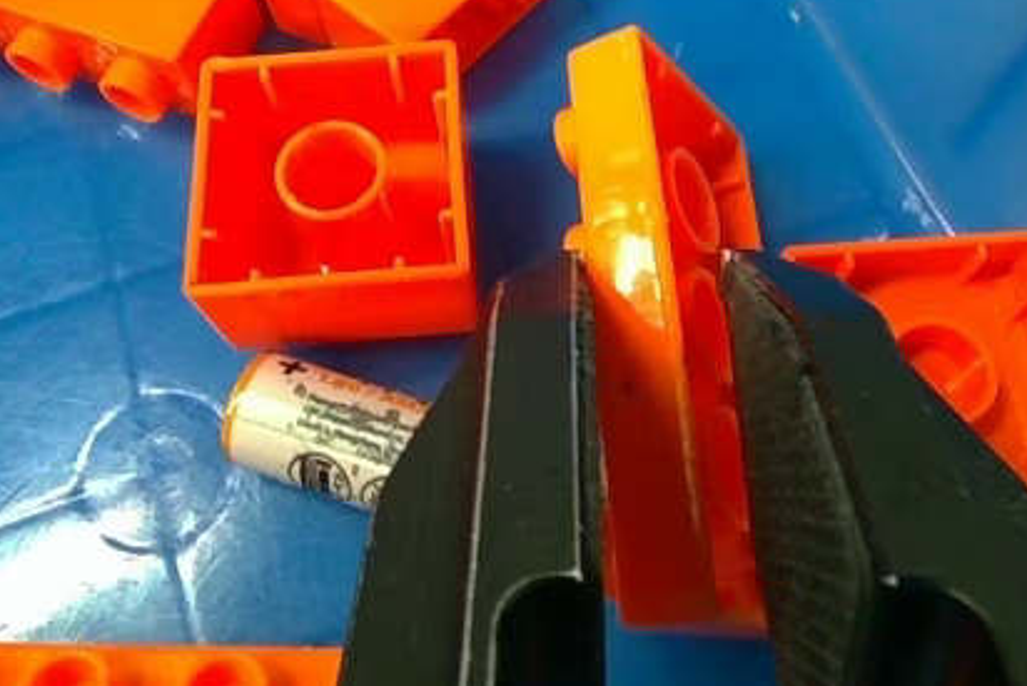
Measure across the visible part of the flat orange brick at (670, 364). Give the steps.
True span ≈ 6.3 cm
Edges: (646, 37), (690, 626)
Apparent span = √((690 − 646)² + (626 − 37)²) = 591 px
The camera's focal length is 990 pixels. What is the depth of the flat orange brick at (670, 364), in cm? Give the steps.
Distance from the camera = focal length × true span / apparent span = 990 × 6.3 / 591 = 10.6 cm
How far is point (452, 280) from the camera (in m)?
0.109
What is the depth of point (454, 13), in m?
0.133
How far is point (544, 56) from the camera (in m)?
0.147
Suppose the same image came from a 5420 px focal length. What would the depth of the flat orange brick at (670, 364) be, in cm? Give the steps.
Distance from the camera = focal length × true span / apparent span = 5420 × 6.3 / 591 = 57.8 cm
